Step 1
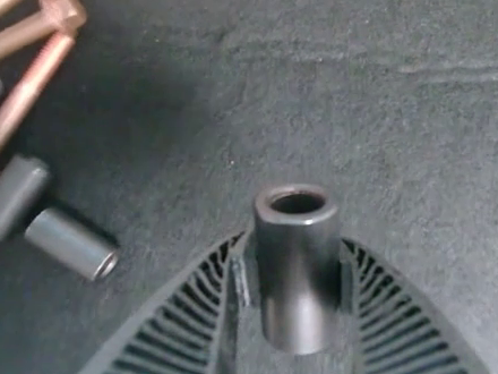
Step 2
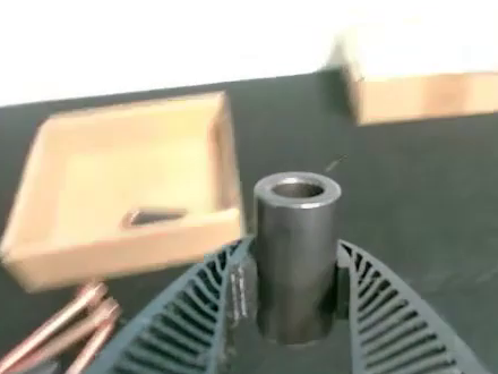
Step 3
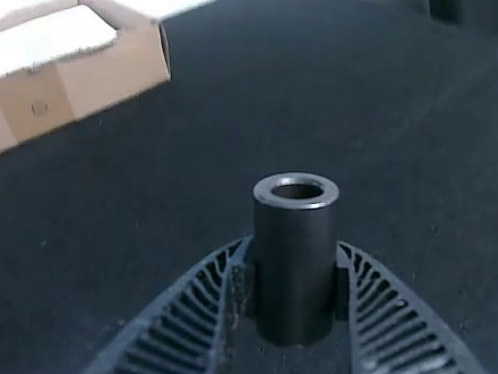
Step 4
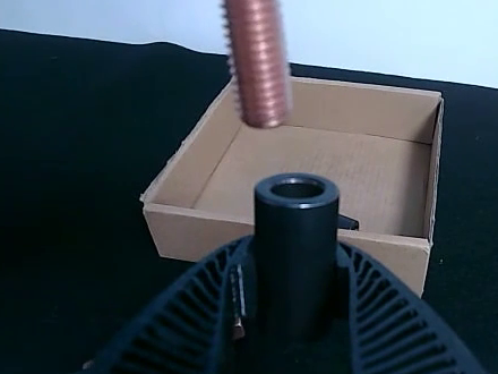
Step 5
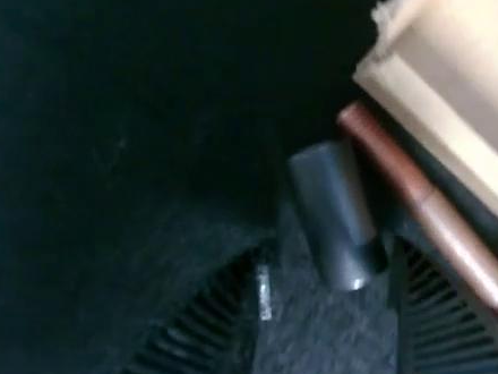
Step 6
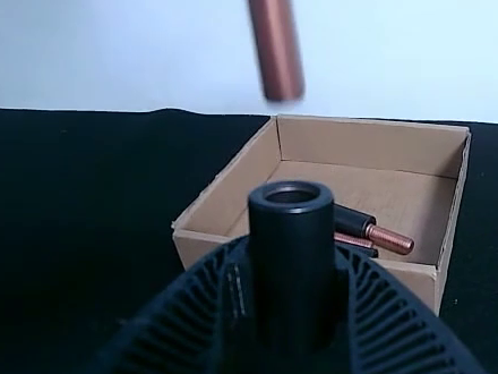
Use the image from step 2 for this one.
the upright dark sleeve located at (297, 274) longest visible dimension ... 42 mm
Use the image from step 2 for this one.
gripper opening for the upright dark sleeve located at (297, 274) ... 20 mm
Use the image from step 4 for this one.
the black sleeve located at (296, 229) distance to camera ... 109 mm
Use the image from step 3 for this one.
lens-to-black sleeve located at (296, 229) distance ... 113 mm
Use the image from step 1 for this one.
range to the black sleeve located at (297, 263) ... 119 mm
